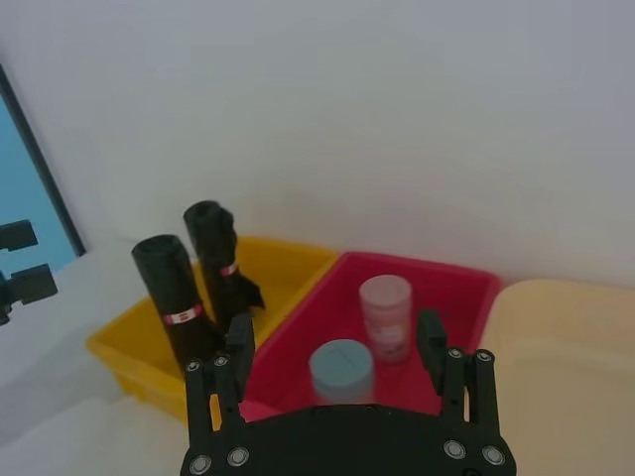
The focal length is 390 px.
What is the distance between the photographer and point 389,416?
0.108 meters

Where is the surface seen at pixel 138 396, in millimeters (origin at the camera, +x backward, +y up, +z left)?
(-407, -167, 190)

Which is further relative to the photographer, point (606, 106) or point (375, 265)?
point (375, 265)

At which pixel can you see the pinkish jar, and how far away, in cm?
(386,315), 37.0 cm

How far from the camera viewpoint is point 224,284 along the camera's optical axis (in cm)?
44.9

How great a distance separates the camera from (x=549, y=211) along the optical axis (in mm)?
364

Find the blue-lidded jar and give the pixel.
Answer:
[339,366]

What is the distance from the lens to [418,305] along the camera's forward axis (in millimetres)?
459

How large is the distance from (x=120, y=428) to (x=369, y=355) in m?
0.265

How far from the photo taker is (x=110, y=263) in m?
0.660

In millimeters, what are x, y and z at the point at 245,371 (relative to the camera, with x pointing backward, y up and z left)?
(-148, -51, 28)

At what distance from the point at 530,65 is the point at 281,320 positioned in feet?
1.026

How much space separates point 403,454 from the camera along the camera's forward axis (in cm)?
9.7

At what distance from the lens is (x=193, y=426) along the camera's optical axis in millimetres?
120

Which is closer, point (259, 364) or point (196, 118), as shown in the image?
point (259, 364)

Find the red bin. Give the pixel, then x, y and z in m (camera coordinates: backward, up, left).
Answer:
[466, 283], at (-0.415, -0.048, -0.157)

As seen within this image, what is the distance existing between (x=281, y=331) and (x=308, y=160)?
0.693 feet

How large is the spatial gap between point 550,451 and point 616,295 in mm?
151

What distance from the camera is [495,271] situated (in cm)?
41.8

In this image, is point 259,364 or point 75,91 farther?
point 75,91
